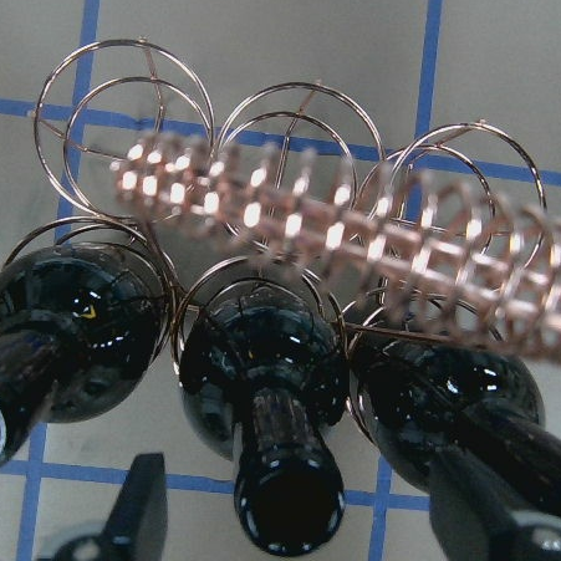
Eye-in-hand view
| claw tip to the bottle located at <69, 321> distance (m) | 0.096 |
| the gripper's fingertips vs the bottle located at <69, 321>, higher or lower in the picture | lower |
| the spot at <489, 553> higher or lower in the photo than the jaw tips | lower |
